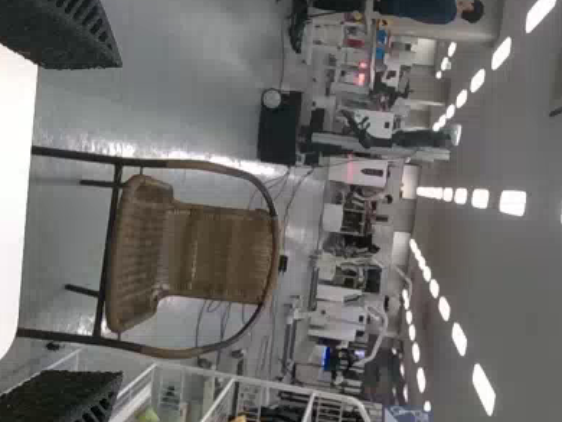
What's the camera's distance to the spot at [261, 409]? Approx. 4.36 m
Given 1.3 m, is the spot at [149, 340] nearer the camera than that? Nope
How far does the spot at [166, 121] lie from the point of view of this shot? Approx. 2.72 m
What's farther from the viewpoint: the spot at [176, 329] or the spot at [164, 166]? The spot at [176, 329]
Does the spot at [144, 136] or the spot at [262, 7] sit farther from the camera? The spot at [262, 7]
